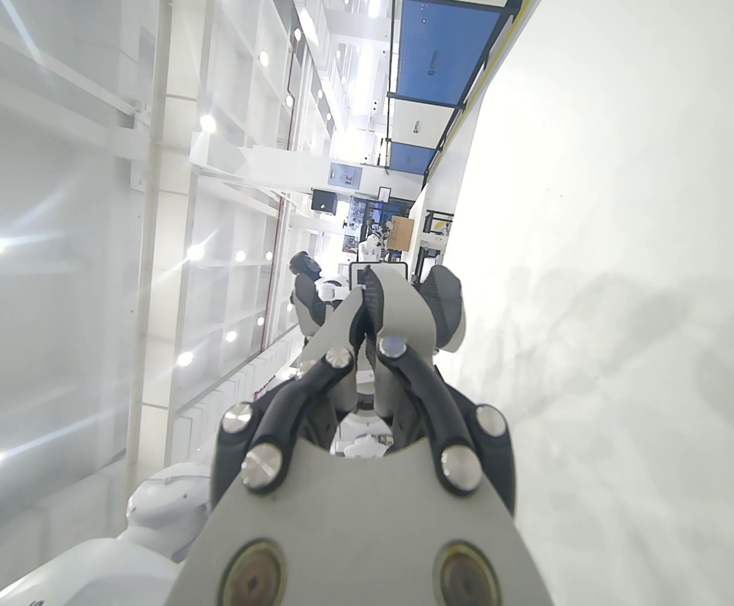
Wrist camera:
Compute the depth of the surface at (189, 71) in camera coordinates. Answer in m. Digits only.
2.86
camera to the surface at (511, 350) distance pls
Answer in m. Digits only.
0.27
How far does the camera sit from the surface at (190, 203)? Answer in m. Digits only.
2.97
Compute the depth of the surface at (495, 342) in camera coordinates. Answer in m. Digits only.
0.30
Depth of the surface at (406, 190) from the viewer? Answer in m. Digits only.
4.09
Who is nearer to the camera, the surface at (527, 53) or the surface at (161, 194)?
surface at (527, 53)
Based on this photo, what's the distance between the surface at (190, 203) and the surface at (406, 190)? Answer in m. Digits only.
2.95
